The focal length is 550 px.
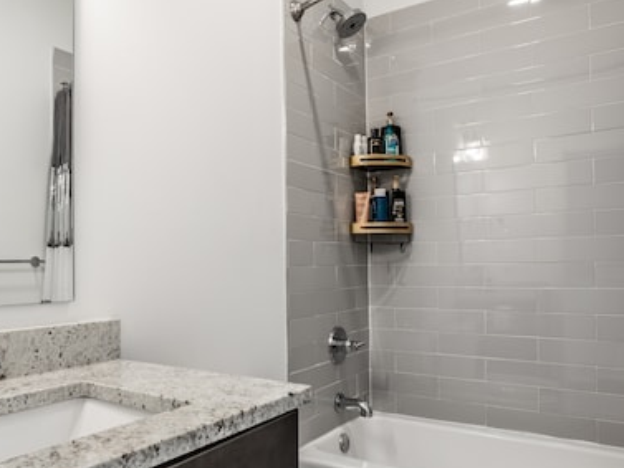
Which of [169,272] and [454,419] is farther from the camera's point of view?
[454,419]

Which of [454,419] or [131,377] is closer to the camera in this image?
[131,377]

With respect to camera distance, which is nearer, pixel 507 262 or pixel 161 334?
pixel 161 334

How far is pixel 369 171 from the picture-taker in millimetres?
2634

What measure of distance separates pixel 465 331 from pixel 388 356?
374 millimetres

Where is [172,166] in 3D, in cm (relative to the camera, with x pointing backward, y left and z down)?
(-160, 41, -20)

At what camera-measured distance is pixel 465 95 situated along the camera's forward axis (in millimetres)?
2528

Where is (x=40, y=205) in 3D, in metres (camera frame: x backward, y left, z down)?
(-1.26, 0.65, -0.07)

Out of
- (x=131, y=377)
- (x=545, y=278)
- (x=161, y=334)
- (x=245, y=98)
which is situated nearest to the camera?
(x=131, y=377)

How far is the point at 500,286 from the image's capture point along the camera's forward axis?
244 centimetres

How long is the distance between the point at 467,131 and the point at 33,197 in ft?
6.13

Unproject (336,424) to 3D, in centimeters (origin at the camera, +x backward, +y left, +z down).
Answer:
(-229, -10, 80)

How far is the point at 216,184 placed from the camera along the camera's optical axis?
68.6 inches

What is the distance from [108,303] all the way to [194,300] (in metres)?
0.30

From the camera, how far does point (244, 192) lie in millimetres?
1854

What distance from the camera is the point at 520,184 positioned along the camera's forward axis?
242 centimetres

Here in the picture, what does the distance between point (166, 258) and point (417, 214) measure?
4.58 ft

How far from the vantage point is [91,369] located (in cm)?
125

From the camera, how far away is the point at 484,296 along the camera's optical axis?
247cm

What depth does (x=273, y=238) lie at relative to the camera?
1967 mm

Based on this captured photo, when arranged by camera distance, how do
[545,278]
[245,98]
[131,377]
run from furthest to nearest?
[545,278] → [245,98] → [131,377]

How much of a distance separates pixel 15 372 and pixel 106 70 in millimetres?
810

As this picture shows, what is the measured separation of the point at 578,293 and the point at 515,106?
800mm
